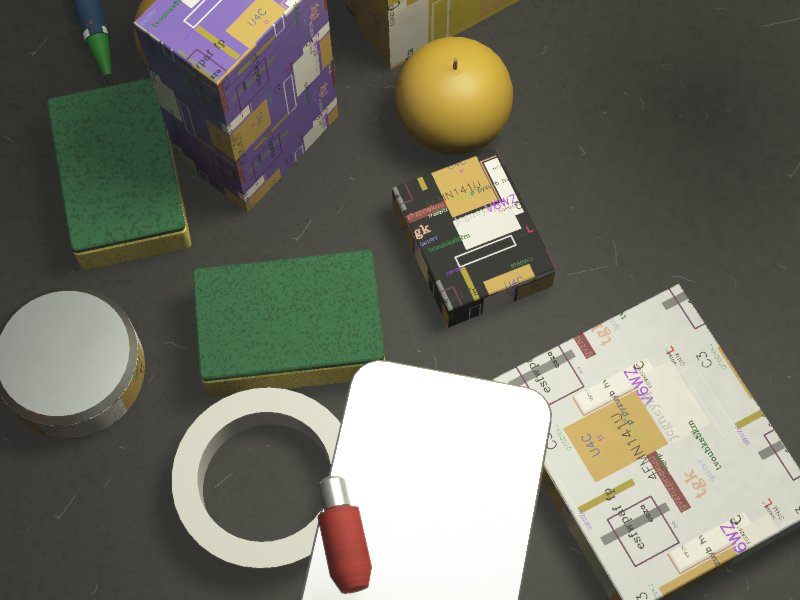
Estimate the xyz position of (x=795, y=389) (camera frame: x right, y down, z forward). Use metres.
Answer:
(0.234, 0.053, 0.933)

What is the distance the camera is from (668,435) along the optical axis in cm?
89.2

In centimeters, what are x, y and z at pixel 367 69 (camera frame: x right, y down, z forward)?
(-2.1, -14.9, 101.8)

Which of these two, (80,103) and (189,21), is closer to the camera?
(189,21)

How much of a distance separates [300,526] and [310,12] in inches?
11.45

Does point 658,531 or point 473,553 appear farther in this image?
point 658,531

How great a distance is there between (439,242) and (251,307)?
0.118 m

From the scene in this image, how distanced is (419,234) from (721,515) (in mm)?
239

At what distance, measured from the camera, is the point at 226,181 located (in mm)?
959

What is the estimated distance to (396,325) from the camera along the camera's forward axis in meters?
0.951

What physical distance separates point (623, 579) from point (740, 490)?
0.084 m

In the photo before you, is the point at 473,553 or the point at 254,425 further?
the point at 254,425

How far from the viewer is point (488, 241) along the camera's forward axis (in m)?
0.939

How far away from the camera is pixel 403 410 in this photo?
640 mm

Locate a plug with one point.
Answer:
(343,537)

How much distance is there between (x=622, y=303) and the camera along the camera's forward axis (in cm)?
95.5

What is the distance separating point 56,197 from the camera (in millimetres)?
986

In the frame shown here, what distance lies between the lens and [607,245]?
0.969m
